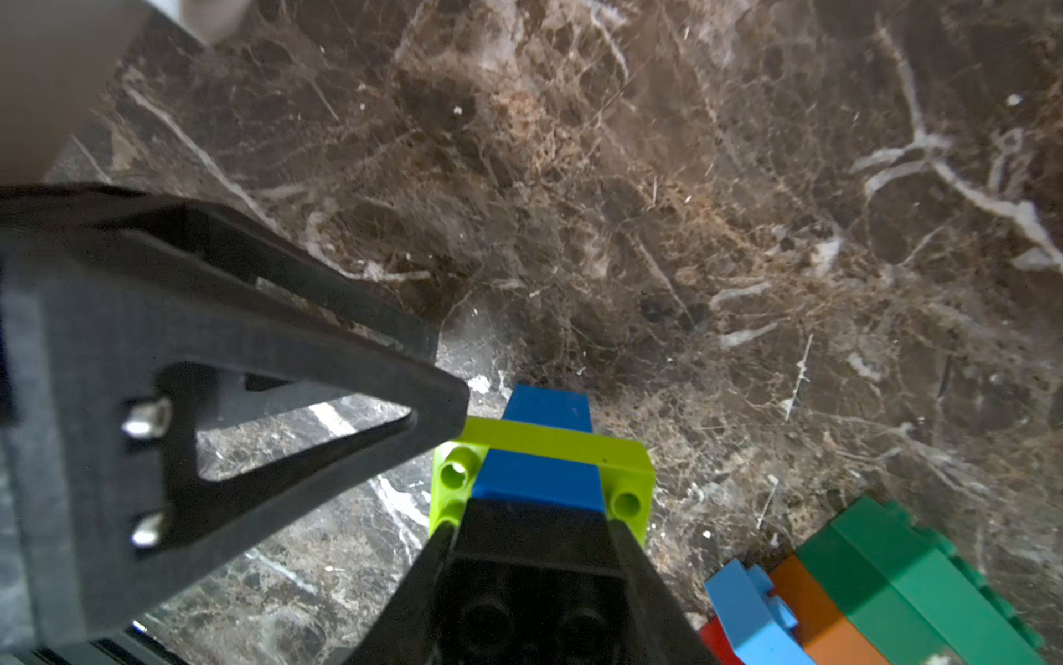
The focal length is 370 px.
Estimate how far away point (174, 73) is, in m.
0.154
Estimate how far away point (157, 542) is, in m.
0.070
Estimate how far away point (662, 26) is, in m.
0.139
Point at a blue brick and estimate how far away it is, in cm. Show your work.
Pixel: (758, 622)
Endpoints: (725, 633), (787, 606)
Apparent size = √((787 - 725)² + (633 - 606)²) = 68 px
Physical size ≈ 2.5 cm
Depth = focal length × physical size / apparent size = 370 × 2.5 / 68 = 13.6 cm
